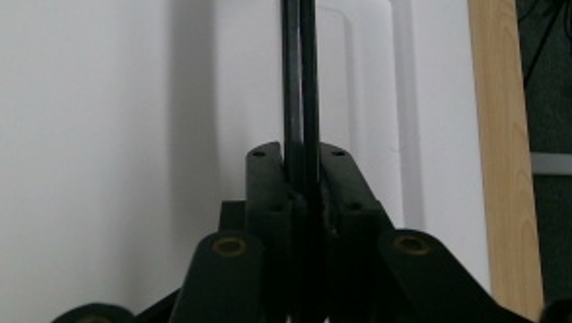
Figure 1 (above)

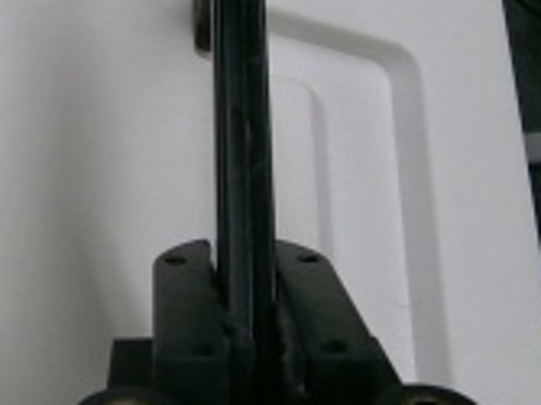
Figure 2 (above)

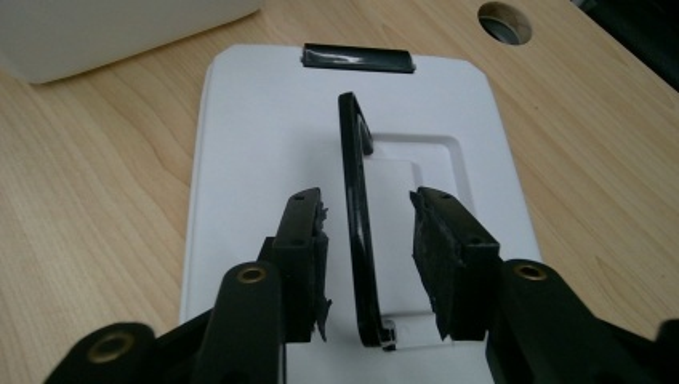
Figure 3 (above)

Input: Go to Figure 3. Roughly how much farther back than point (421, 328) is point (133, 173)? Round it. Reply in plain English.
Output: The depth of point (133, 173) exceeds that of point (421, 328) by 3 cm.
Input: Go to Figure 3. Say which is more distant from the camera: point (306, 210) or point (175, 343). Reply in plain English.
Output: In terms of distance to the camera, between point (306, 210) and point (175, 343) the larger belongs to point (306, 210).
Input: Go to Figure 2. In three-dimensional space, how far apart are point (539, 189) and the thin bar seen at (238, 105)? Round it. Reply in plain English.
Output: As the crow flies, point (539, 189) to the thin bar seen at (238, 105) is 148 cm.
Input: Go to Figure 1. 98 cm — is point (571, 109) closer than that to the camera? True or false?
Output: false
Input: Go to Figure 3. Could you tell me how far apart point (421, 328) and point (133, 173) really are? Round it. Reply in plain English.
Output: The straight-line distance between point (421, 328) and point (133, 173) is 17 cm.
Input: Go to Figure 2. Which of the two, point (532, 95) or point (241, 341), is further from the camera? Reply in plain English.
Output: Measured from the camera, the farther of point (532, 95) and point (241, 341) is point (532, 95).
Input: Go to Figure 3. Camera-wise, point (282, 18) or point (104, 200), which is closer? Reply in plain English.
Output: Of point (282, 18) and point (104, 200), the one in front from the camera's view is point (104, 200).
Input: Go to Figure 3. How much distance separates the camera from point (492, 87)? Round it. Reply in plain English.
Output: The distance between the lens and point (492, 87) is 26 cm.
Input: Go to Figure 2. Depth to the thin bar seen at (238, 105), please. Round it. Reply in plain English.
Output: Relative to the camera, the thin bar seen at (238, 105) sits at a depth of 10 cm.
